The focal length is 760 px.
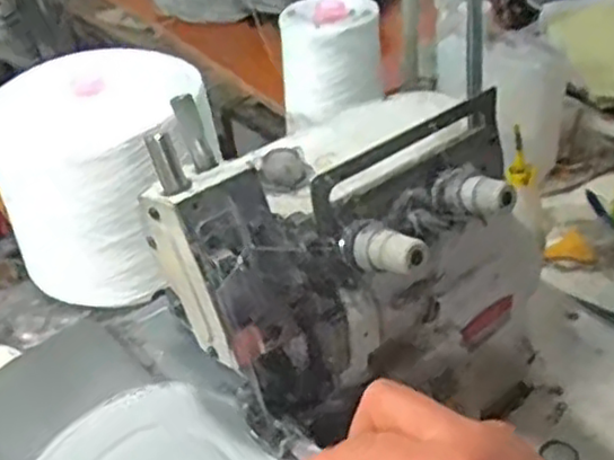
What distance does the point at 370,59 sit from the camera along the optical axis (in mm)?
673

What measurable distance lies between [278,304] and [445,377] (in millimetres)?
123

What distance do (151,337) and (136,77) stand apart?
231mm

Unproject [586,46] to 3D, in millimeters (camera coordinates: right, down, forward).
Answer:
(303, -199, 816)

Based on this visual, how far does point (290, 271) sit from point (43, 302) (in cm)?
33.8

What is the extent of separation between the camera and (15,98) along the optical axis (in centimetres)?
58.3

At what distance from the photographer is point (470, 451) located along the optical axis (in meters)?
0.310

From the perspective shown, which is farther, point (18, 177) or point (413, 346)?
point (18, 177)

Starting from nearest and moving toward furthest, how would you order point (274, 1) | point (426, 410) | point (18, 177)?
1. point (426, 410)
2. point (18, 177)
3. point (274, 1)

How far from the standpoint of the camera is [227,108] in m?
1.165

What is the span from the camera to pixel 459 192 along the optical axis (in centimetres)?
39.0

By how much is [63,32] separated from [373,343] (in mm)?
1425

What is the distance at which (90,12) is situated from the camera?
1562mm

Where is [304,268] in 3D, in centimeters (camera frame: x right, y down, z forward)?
(-0.1, 1.9, 36.5)

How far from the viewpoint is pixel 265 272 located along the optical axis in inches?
14.28

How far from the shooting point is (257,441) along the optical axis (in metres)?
0.385

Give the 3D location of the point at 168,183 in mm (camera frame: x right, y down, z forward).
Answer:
(-61, -21, 342)

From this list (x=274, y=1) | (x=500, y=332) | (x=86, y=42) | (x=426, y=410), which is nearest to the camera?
(x=426, y=410)

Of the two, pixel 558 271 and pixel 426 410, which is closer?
pixel 426 410

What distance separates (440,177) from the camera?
0.403 meters

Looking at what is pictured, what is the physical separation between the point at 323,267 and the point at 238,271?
46 millimetres

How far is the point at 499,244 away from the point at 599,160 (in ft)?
1.048

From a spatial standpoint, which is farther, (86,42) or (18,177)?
(86,42)
